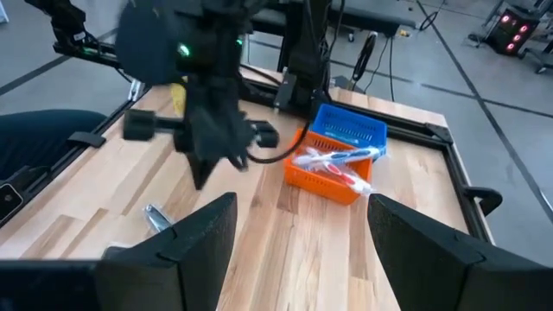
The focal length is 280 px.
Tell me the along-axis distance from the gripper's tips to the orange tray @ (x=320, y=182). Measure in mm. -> 345 millimetres or so.
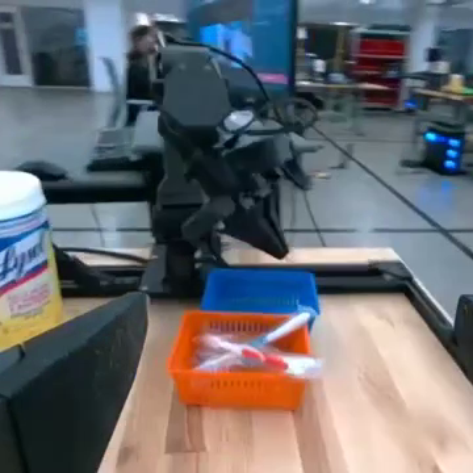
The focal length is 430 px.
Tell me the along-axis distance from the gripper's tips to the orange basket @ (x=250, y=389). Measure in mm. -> 267 millimetres or so.
